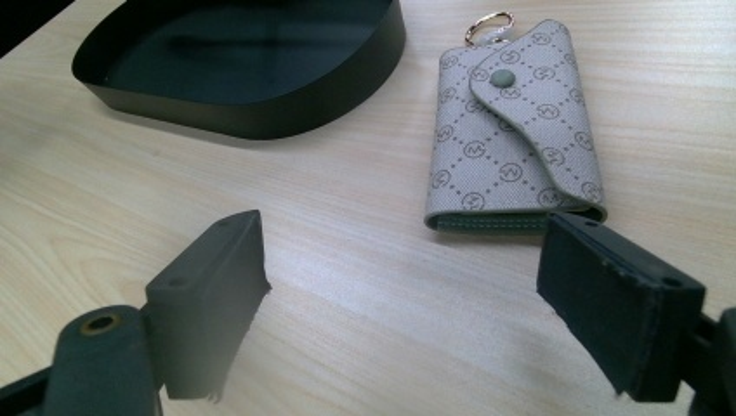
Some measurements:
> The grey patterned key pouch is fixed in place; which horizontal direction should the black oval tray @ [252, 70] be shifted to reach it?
Right.
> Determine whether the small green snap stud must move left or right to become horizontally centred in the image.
Left.
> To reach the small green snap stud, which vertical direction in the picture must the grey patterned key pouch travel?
Up.
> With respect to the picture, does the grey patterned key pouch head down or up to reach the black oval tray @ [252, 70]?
Up.
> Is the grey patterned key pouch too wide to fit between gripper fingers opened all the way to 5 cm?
Yes.
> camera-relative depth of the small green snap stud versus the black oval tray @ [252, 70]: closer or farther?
Closer.
